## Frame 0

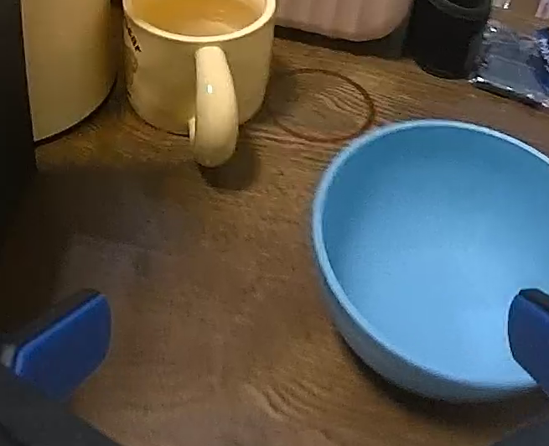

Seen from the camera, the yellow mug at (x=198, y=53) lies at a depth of 0.35m.
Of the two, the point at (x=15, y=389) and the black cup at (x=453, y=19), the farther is the black cup at (x=453, y=19).
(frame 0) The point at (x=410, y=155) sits 0.33m from the camera.
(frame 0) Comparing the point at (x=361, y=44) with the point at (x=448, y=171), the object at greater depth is the point at (x=361, y=44).
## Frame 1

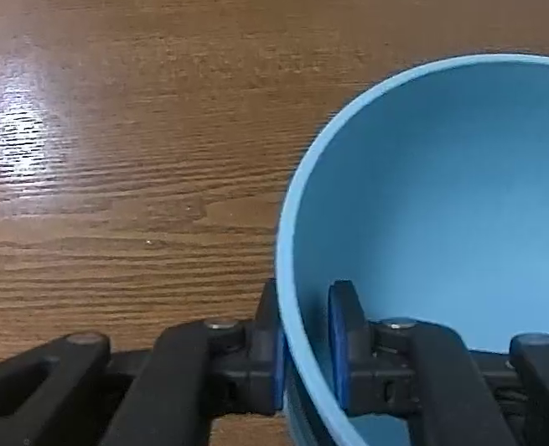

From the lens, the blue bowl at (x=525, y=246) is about 0.20m away.
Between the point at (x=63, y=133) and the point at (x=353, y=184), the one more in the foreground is the point at (x=353, y=184).
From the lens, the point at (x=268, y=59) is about 0.38m away.
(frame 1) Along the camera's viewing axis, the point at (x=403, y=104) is 0.17m out.
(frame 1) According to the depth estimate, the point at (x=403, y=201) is 0.19m from the camera.
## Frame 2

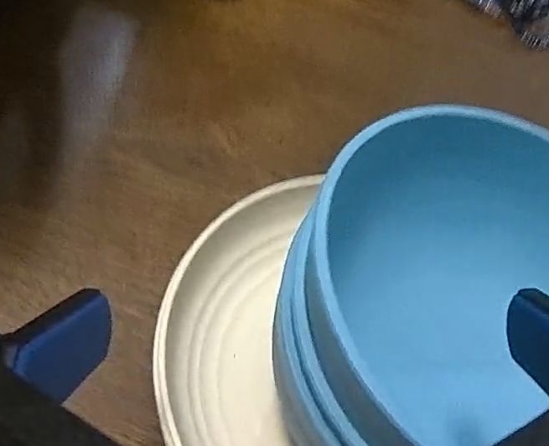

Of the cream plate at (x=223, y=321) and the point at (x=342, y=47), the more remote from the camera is the point at (x=342, y=47).
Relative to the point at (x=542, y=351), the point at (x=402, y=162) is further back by 0.10m.
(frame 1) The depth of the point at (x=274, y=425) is 0.25m.
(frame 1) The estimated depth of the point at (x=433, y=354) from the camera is 0.09m.
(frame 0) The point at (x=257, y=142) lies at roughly 0.41m from the camera.
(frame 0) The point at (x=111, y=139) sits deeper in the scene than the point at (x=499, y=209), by 0.06m.
